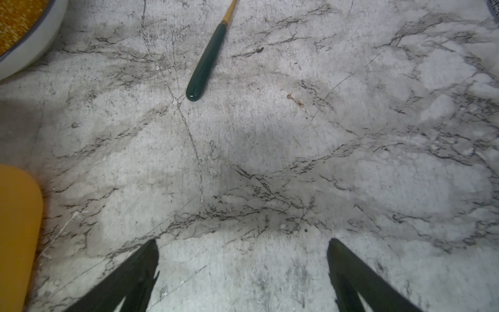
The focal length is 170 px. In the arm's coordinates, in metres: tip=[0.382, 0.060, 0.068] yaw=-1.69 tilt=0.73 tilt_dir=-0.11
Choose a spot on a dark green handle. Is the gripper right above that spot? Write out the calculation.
Dark green handle: at (198, 81)
Going straight down, the gripper lands at: (244, 233)
Gap right in the picture ~ -0.047 m
Gap up in the picture ~ 0.128 m
Picture right, in the arm's axes = (cos(yaw), sin(yaw)) = (cos(-1.69), sin(-1.69)) = (-0.119, -0.993)
Picture up, in the arm's axes = (-sin(yaw), cos(yaw)) = (0.993, -0.119)
Move = gap right * picture right + gap up * picture up = -0.047 * (-0.119, -0.993) + 0.128 * (0.993, -0.119) = (0.133, 0.031) m
New position = tip + move = (0.382, 0.060) + (0.133, 0.031) = (0.515, 0.091) m
Length of the move = sqrt(0.133**2 + 0.031**2) = 0.137 m
Lined up (within 0.02 m)? 0.137 >= 0.02, so no
